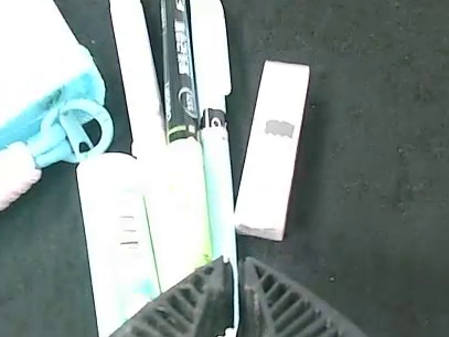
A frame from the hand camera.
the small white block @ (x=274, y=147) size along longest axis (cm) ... 6.3
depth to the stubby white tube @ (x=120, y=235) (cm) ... 15.7
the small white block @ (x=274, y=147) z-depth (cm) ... 16.9
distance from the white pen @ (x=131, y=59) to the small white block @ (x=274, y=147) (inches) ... 2.4
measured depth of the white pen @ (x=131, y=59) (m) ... 0.177
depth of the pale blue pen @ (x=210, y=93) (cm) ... 17.6
